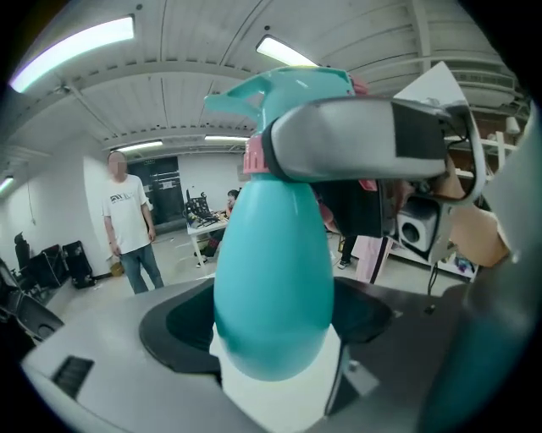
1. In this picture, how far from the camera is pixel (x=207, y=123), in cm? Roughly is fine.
~272 cm
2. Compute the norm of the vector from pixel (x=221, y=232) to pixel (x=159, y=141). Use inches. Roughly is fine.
~101 in
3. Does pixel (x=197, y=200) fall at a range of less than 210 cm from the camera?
yes
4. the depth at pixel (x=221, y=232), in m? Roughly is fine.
~2.24 m
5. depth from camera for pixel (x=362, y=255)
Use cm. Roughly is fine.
~99 cm
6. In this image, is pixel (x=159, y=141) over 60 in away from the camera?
yes
